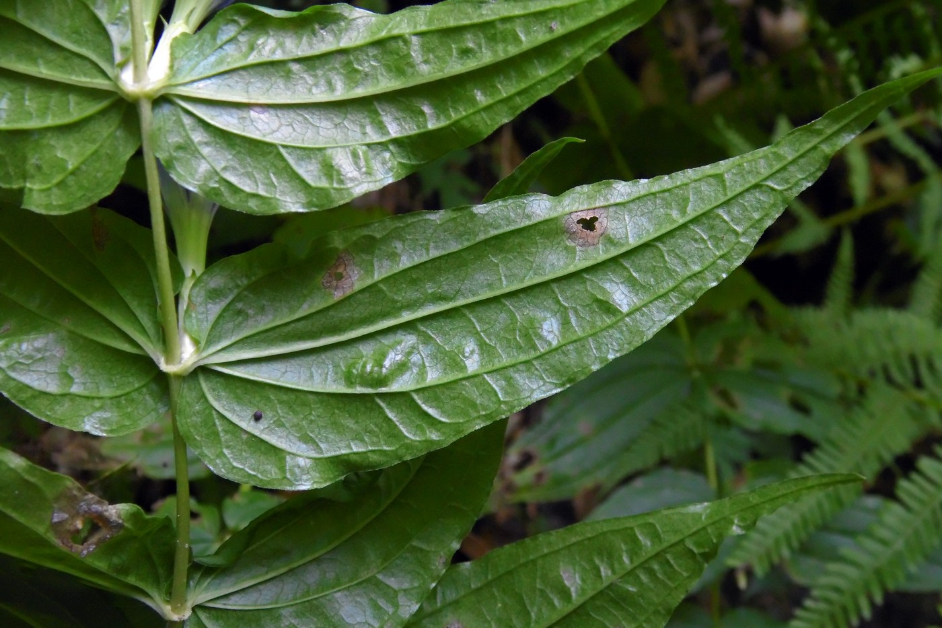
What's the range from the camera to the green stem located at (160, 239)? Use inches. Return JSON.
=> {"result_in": 4.4}
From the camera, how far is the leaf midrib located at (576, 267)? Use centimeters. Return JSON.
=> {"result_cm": 11.1}
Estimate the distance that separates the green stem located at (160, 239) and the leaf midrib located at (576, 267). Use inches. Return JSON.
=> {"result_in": 1.7}
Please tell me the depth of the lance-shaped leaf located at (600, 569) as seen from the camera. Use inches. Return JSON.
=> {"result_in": 4.6}
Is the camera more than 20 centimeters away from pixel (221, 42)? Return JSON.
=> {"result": false}
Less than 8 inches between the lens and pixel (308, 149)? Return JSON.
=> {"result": true}
